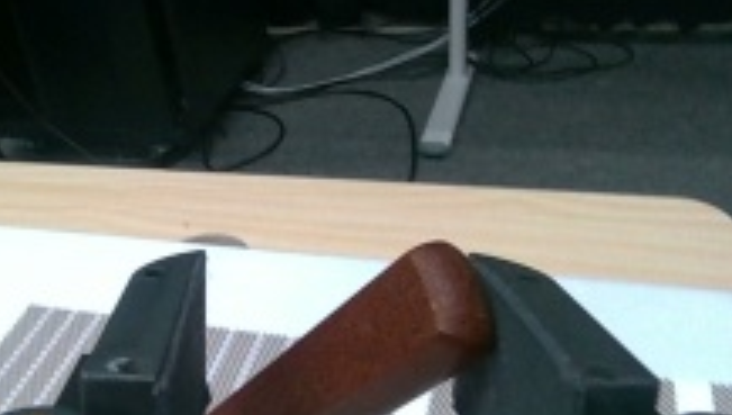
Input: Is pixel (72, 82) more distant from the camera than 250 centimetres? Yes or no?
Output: no
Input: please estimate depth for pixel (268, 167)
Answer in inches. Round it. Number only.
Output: 68
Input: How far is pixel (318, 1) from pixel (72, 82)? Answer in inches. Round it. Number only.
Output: 37
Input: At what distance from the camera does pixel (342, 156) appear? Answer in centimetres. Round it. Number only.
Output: 175
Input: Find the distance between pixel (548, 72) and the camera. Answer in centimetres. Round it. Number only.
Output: 204
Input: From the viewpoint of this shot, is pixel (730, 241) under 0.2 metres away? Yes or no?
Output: no
